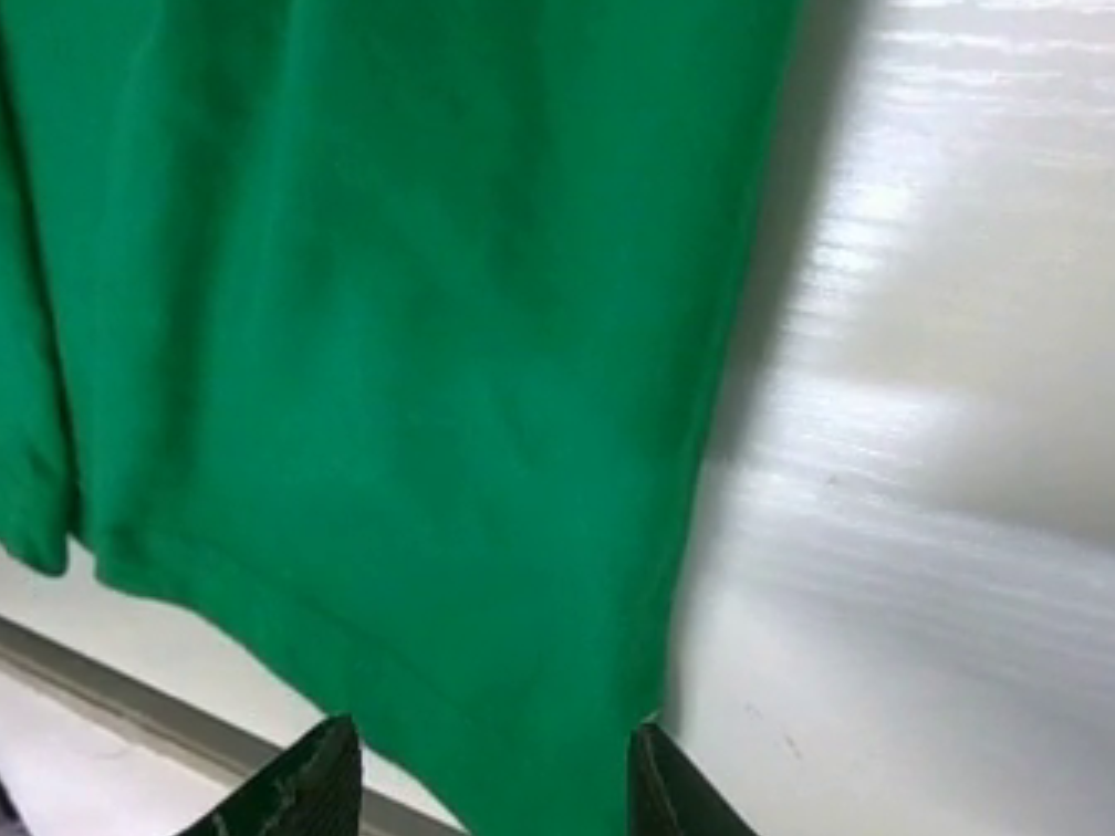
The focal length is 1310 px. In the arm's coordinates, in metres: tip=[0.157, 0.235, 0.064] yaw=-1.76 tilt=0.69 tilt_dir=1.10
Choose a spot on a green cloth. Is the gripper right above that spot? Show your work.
Green cloth: at (270, 160)
Spot straight below the gripper: (734, 532)
Error right in the picture ≈ -0.079 m
Error up in the picture ≈ 0.035 m
Picture right, in the arm's axes = (cos(yaw), sin(yaw)) = (cos(-1.76), sin(-1.76)) = (-0.188, -0.982)
Picture up, in the arm's axes = (-sin(yaw), cos(yaw)) = (0.982, -0.188)
Move = error right · picture right + error up · picture up = -0.079 · (-0.188, -0.982) + 0.035 · (0.982, -0.188) = (0.049, 0.071) m
New position = tip + move = (0.157, 0.235) + (0.049, 0.071) = (0.206, 0.306) m
Length of the move = √(0.049² + 0.071²) = 0.086 m
Lined up (within 0.02 m)? 0.086 ≥ 0.02, so no
